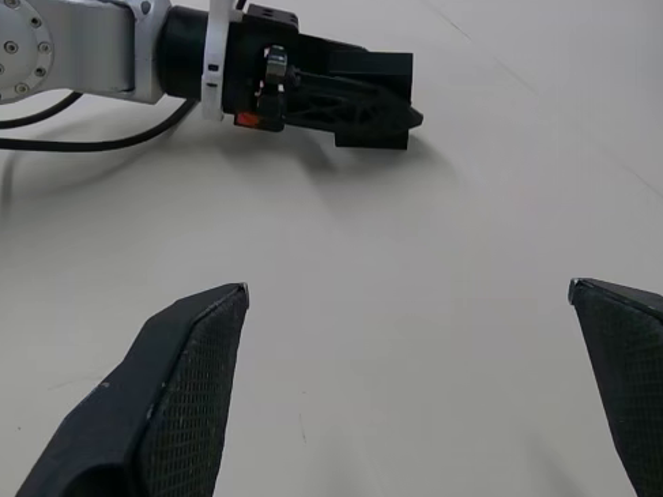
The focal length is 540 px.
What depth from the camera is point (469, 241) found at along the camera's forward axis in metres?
0.27

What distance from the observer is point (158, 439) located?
0.06m

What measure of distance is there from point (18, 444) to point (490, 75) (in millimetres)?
360

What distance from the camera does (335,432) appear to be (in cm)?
20.0

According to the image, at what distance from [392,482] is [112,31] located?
0.816ft

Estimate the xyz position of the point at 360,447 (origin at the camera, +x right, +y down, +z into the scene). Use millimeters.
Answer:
(11, 73, 196)

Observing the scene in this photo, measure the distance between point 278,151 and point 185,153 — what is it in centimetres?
5.5

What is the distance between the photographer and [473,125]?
1.121 ft

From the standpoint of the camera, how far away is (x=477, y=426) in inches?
7.76

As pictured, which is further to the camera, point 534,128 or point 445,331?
point 534,128

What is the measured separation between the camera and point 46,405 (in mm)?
215

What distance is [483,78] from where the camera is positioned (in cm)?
38.7

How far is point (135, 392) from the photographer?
0.07 metres

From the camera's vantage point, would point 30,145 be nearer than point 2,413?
No

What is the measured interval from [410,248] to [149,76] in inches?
6.58

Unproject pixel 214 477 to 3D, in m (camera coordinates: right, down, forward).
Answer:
(-0.018, 0.035, 0.082)

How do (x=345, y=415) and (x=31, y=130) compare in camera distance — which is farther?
(x=31, y=130)

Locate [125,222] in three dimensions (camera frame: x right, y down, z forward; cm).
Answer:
(-10.7, -1.3, 28.5)

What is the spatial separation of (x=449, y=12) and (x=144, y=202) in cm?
32.5

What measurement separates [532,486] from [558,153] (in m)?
0.21

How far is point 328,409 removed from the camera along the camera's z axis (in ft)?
0.68
